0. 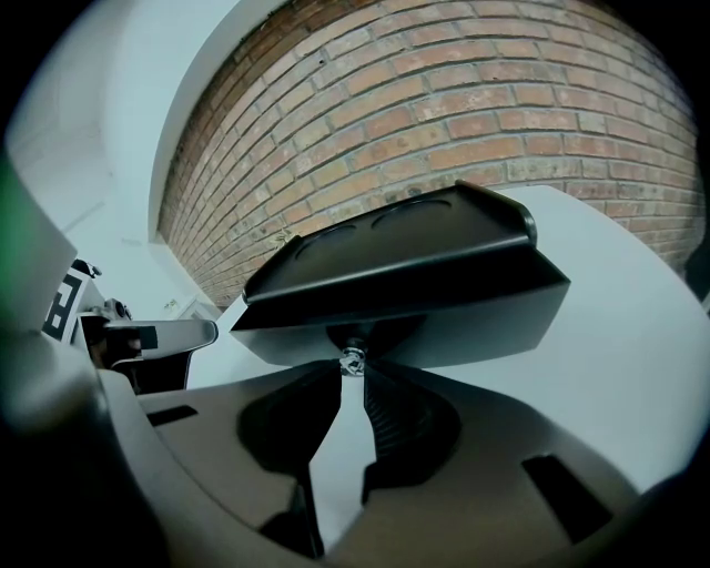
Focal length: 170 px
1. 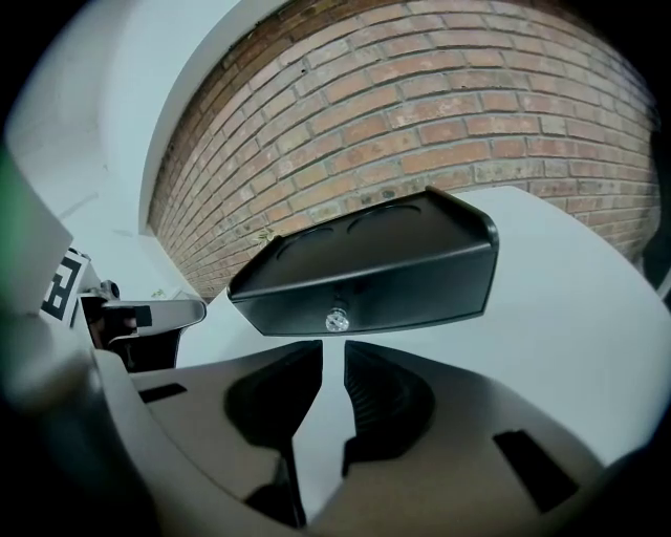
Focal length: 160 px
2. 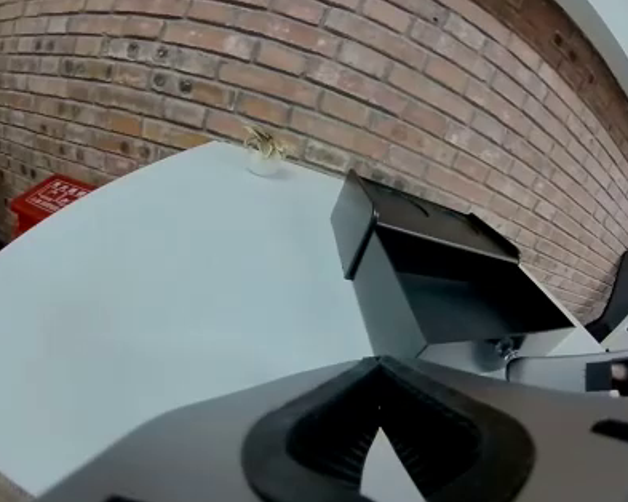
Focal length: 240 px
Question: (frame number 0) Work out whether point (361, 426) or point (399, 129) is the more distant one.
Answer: point (399, 129)

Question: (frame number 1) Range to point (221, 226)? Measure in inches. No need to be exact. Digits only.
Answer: 25

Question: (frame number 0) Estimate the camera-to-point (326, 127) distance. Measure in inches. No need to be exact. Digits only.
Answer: 13

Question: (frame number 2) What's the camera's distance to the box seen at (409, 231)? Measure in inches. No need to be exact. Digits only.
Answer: 9

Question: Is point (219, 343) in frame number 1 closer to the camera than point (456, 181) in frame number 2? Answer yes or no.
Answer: Yes

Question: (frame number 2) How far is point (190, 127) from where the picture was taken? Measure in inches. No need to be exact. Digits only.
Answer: 20

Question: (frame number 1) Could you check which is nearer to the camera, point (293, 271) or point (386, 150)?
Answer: point (293, 271)

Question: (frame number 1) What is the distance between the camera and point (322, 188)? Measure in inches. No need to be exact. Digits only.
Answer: 17

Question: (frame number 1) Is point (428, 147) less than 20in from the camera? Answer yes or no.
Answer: Yes

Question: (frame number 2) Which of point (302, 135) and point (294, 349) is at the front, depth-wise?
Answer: point (294, 349)

